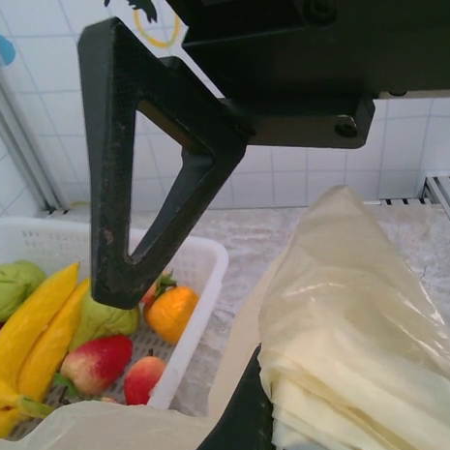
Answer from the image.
[request] gap between jaw tips and the white plastic basket @ (x=198, y=257)?
[reply] Roughly 354 mm
[request] how far forward along the gripper's pointing direction is the red strawberry @ (x=96, y=363) relative to the finger tips
[reply] Roughly 212 mm
[request] from the fingertips, is the yellow banana @ (x=19, y=338) under 160 mm away
[reply] No
